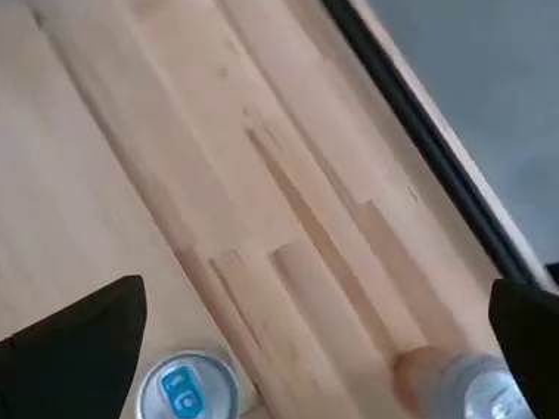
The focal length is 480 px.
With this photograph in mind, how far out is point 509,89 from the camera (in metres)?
1.516

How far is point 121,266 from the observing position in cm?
37.5

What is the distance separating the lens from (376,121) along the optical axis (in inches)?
18.75

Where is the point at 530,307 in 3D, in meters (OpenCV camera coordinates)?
(0.049, 0.019, 0.091)

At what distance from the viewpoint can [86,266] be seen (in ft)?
1.219

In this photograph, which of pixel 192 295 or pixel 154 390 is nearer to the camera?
pixel 154 390

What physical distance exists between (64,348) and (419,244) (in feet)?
1.368

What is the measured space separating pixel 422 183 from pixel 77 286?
0.324 metres

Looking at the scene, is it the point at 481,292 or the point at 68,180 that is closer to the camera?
the point at 68,180

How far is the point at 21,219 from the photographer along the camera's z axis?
0.374 metres

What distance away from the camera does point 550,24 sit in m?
1.591

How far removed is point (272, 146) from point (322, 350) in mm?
194

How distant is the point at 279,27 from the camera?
1.595ft

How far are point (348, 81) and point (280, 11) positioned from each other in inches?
4.01

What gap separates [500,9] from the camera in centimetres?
158.0

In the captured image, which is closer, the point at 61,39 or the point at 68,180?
the point at 68,180

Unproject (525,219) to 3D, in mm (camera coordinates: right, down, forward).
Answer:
(741, 29, 1421)

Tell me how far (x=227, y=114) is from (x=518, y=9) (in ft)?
5.014

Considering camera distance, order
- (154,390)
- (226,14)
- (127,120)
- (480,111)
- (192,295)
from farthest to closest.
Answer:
(480,111) → (226,14) → (127,120) → (192,295) → (154,390)

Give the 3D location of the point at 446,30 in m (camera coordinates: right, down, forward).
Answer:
(0.538, -0.578, 1.535)

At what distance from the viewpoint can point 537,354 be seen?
0.089 metres

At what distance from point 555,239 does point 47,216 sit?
145.5 cm

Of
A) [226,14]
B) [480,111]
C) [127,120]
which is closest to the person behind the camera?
[127,120]
